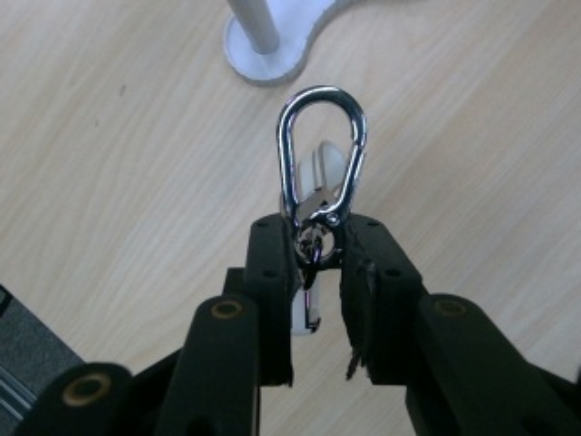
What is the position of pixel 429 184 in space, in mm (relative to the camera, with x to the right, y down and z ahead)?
(97, -23, 277)

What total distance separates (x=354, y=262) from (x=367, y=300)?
0.48 inches

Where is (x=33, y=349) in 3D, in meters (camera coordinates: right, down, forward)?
(-0.645, 0.331, 0.970)

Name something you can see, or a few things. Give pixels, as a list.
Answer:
- silver carabiner clip (320,151)

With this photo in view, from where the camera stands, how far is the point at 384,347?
0.254 feet

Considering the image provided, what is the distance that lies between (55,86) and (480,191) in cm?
32.9

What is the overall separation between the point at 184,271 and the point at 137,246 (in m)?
0.04

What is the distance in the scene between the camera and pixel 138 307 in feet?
1.01

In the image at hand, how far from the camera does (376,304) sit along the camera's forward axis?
0.250 ft

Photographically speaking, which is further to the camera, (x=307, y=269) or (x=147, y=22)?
(x=147, y=22)

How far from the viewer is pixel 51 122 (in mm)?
307

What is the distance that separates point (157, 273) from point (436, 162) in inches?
8.77

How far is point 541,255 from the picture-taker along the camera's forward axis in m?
0.27

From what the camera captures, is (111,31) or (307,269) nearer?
(307,269)

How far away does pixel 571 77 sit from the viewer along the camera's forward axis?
26.4cm

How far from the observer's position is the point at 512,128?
269 mm

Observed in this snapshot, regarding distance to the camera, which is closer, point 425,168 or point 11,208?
point 425,168

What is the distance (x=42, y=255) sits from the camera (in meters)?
0.31
